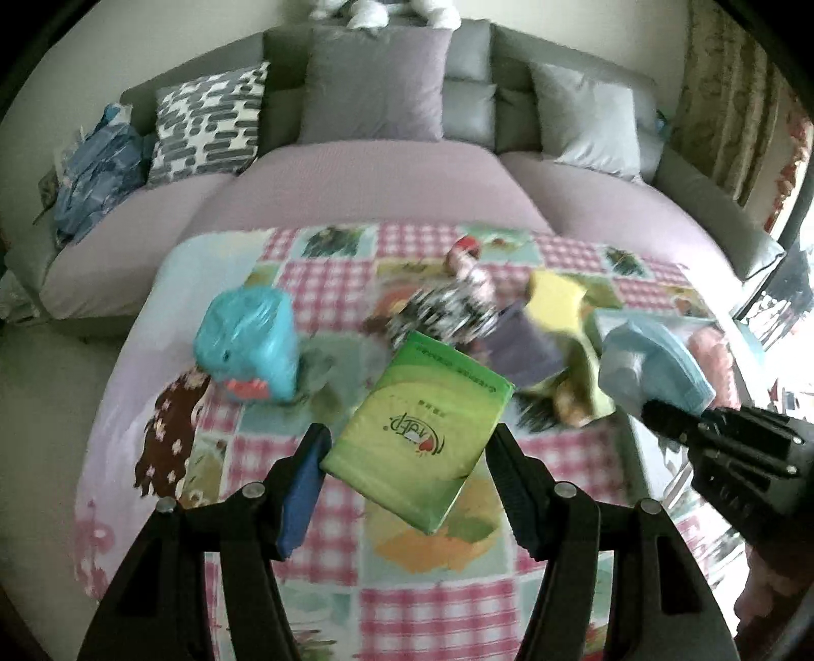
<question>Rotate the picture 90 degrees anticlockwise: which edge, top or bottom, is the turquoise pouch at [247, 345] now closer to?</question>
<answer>Bottom</answer>
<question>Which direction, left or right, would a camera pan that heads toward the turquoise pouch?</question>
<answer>Left</answer>
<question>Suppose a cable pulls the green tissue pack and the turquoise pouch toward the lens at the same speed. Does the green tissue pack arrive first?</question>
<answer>Yes</answer>
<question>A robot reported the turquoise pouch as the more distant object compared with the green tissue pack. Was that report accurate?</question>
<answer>Yes</answer>
